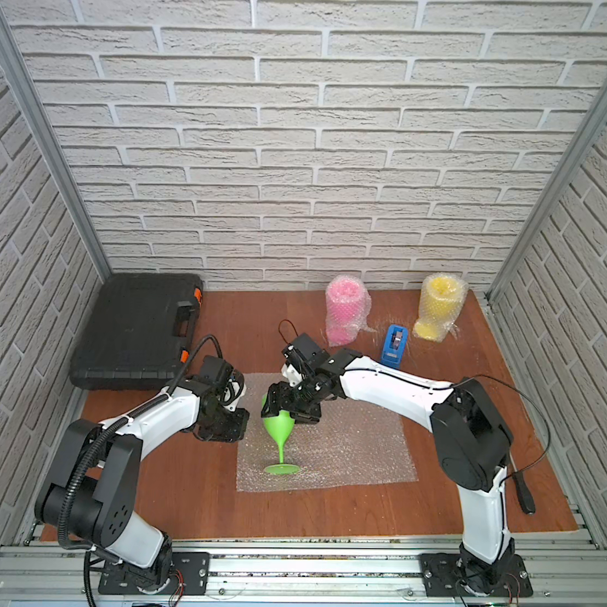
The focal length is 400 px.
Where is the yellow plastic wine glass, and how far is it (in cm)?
(438, 304), 99.2 cm
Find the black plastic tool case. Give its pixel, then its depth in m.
(135, 334), 1.030 m
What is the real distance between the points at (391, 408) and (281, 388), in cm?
27.7
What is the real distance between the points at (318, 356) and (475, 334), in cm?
62.3
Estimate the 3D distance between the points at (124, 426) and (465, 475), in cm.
44.6
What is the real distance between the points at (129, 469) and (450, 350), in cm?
92.1
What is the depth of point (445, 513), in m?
0.834
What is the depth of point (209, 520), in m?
0.819
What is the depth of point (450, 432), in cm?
50.5
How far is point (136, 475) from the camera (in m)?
0.477
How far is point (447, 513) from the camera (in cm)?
83.4
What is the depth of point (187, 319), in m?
1.103
